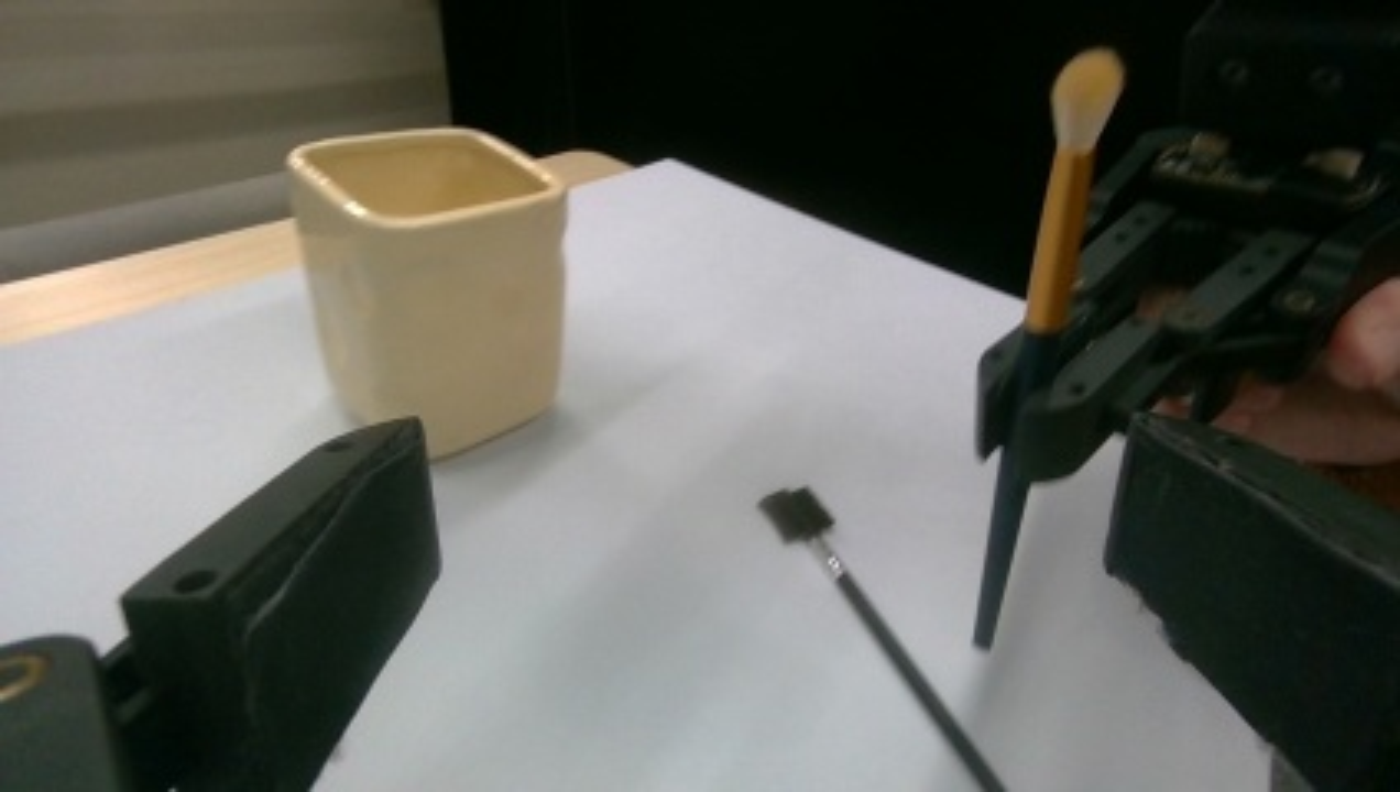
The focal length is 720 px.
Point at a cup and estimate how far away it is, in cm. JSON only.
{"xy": [473, 321], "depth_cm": 26.6}
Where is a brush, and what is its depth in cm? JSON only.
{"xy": [1087, 90], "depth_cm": 11.2}
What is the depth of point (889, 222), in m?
0.948
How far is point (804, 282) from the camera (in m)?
0.486
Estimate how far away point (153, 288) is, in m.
0.401
